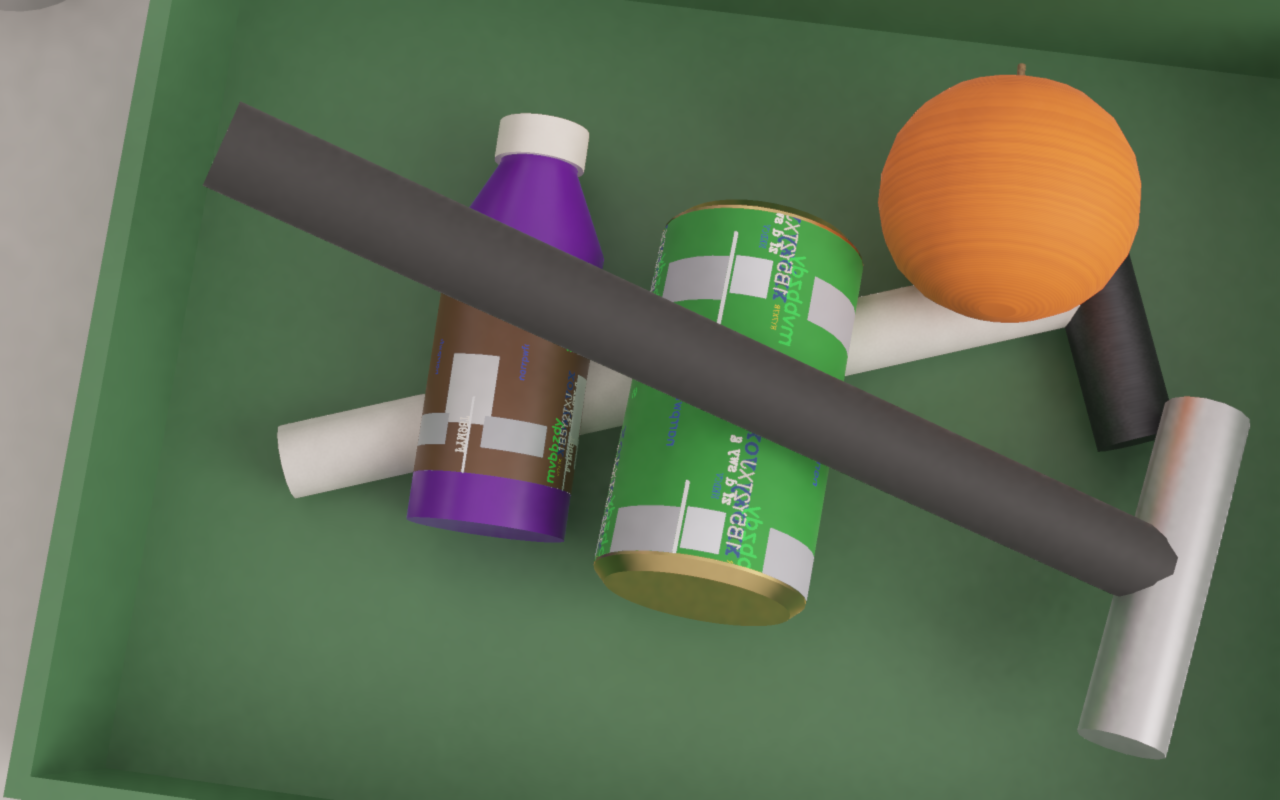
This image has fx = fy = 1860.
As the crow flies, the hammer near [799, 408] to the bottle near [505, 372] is 10 centimeters.
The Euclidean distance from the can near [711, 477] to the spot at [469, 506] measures 8 centimeters.
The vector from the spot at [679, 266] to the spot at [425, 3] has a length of 15 centimeters.
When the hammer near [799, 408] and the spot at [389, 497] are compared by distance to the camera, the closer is the hammer near [799, 408].
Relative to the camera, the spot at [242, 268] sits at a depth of 64 centimeters.
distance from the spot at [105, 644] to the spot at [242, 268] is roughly 14 centimeters
